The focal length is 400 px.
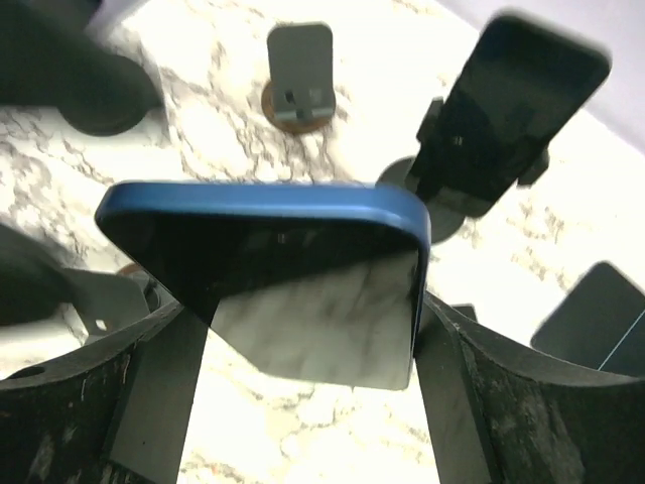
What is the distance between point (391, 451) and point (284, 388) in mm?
128

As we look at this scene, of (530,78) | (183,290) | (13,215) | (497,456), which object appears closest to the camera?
(497,456)

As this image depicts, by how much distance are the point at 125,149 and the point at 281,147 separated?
0.187 metres

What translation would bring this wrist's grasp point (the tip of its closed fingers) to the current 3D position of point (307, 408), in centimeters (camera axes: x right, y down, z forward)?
(-1.2, 15.3, 26.5)

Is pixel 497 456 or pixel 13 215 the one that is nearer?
pixel 497 456

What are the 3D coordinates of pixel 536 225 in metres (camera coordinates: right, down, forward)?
(0.260, -0.023, 0.483)

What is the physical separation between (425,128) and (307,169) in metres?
0.227

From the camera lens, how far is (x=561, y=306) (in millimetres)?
455

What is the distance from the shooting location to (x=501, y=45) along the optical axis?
21.9cm

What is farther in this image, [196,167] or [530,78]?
[196,167]

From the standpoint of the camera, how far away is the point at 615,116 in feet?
1.682

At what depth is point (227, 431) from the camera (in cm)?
40.3

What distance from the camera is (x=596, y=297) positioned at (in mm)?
458

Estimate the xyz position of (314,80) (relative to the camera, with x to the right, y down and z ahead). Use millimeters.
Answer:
(-11, -180, 432)

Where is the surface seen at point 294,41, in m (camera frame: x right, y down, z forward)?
(-0.031, -0.205, 0.398)

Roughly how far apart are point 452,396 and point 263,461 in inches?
14.36

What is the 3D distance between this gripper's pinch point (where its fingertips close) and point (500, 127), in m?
0.186

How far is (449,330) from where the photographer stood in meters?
0.099

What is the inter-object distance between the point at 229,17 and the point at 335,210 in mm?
560

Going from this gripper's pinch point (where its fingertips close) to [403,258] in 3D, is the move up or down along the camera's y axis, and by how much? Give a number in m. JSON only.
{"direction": "up", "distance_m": 0.017}

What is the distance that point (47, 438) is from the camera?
63mm

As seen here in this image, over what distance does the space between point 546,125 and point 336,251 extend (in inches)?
8.70

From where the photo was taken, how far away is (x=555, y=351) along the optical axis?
0.440 meters

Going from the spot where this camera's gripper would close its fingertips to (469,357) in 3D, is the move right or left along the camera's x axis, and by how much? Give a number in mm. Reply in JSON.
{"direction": "right", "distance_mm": 37}

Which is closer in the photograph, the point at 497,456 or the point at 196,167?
the point at 497,456

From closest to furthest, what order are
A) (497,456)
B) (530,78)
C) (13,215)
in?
(497,456)
(530,78)
(13,215)

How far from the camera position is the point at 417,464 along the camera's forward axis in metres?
0.407
